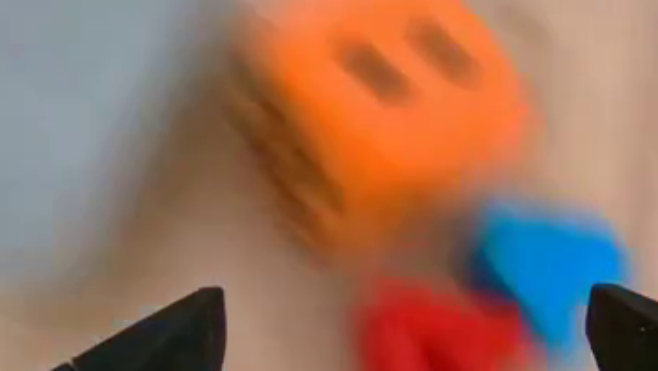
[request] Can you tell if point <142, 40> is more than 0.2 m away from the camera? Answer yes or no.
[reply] yes
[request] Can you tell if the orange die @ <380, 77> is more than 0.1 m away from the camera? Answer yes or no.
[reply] yes
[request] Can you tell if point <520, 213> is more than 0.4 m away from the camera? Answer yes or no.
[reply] no
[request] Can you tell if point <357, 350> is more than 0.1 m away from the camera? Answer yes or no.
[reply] yes
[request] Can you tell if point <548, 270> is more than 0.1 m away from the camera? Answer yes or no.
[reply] yes
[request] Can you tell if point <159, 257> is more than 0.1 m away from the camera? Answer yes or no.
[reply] yes
